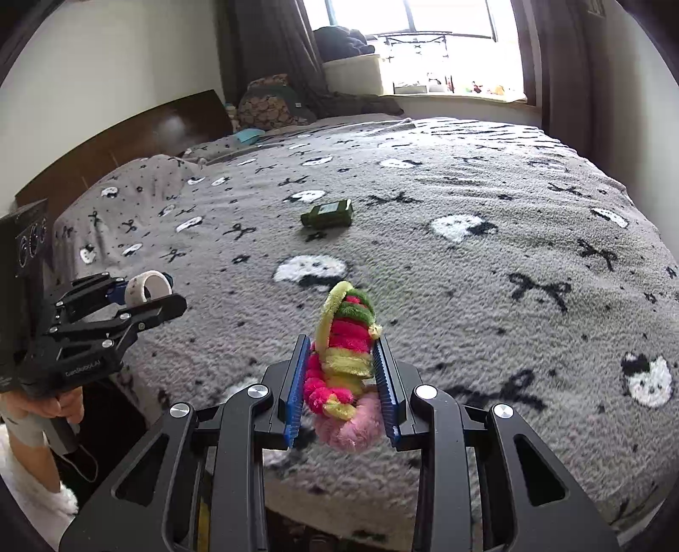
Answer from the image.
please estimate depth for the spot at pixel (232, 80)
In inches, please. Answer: 56.0 inches
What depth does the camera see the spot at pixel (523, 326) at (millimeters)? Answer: 191 millimeters
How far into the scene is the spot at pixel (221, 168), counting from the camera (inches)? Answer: 37.3 inches
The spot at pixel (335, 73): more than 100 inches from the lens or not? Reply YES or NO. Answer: NO
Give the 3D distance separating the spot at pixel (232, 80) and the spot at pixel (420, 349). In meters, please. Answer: 2.146 meters
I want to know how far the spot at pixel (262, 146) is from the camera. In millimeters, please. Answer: 1069 millimeters
